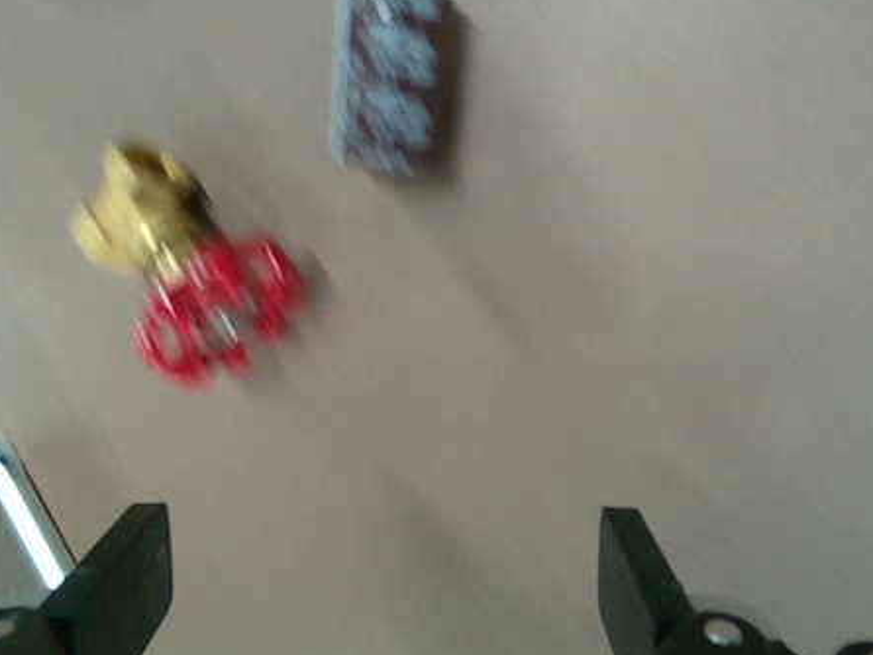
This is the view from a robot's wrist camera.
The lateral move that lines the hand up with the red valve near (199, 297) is 0.052 meters to the left.
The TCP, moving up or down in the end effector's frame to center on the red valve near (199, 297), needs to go 0.049 meters up.
